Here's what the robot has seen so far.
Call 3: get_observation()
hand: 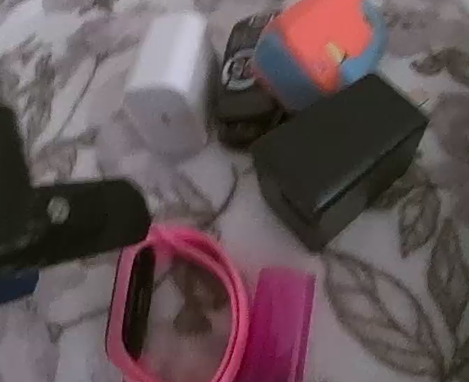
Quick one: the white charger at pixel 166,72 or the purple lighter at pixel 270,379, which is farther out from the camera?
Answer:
The white charger
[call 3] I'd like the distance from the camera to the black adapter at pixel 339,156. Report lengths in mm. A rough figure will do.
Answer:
119 millimetres
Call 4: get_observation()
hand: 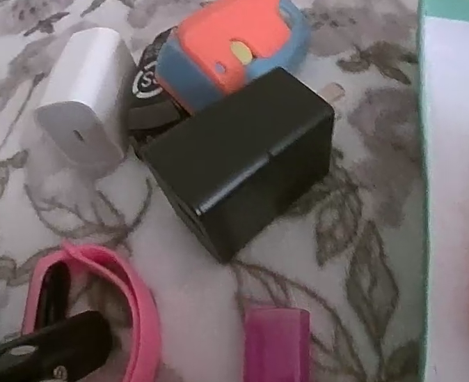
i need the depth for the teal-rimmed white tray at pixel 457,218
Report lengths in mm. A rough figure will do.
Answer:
128 millimetres
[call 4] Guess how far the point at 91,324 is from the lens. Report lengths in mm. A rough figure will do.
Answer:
127 millimetres
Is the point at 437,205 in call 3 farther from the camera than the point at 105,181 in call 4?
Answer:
Nope
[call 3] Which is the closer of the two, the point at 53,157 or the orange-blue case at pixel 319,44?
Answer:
The orange-blue case at pixel 319,44
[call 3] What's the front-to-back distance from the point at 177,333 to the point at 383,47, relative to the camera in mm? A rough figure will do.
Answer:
28 millimetres
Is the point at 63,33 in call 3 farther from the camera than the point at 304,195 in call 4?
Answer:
Yep
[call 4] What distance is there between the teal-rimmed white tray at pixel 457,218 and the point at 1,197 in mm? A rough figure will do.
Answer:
193 millimetres
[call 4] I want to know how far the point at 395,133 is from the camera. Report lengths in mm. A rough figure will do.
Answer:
152 millimetres
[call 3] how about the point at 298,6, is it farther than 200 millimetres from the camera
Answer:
Nope
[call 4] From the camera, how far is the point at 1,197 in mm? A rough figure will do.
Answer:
185 millimetres
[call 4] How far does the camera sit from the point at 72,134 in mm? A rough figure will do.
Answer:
157 millimetres
